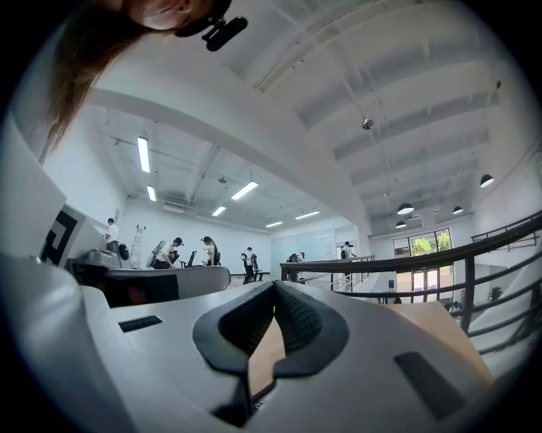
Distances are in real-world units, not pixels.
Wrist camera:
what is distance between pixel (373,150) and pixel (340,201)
about 1.89 meters
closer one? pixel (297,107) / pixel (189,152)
pixel (297,107)
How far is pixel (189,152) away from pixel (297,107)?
about 2.71 meters
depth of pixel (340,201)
about 3.00 meters
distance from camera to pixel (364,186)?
about 4.23 meters
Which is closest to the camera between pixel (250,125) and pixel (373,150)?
pixel (250,125)
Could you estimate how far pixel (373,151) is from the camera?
about 2.86 meters
